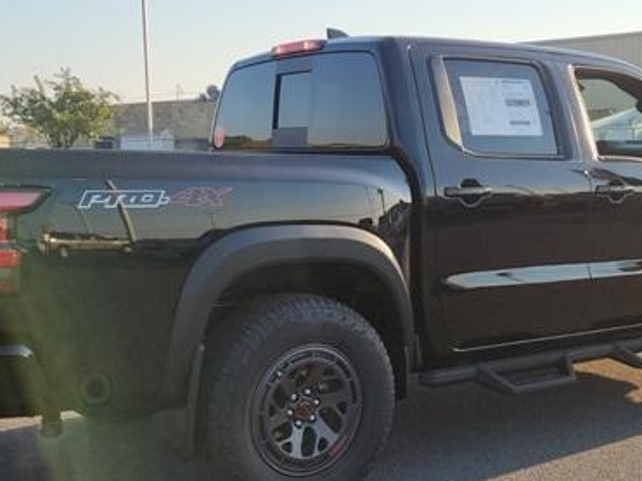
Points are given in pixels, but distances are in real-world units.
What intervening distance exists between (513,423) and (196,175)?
242 cm

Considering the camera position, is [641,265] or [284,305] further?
[641,265]

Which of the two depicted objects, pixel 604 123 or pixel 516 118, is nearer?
pixel 516 118

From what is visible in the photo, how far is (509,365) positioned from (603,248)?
31.4 inches

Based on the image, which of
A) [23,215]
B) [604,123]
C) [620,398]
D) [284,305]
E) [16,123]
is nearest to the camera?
[23,215]

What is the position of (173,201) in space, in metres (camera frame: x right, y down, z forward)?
(-0.54, -0.14, 3.25)

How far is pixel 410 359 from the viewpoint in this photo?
3.98 m

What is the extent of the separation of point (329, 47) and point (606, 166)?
1.54 m

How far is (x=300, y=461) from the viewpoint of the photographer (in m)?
3.57

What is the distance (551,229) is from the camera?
13.9 ft

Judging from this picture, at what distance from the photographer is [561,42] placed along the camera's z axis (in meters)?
46.0

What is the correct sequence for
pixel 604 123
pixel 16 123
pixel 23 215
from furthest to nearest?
pixel 16 123 → pixel 604 123 → pixel 23 215

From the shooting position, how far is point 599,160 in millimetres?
4441

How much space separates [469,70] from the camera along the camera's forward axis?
167 inches

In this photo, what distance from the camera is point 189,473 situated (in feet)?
13.5

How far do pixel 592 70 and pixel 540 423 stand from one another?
1926 millimetres

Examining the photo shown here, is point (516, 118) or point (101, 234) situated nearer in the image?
point (101, 234)

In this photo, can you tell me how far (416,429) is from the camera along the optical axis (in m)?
4.69

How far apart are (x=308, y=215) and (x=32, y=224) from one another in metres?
1.07

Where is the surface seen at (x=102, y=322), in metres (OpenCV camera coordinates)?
(-0.78, 0.29, 3.18)

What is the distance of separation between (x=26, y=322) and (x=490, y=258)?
81.1 inches

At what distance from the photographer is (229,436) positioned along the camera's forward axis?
11.1 ft

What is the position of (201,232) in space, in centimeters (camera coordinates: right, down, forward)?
(-45, -3, 332)
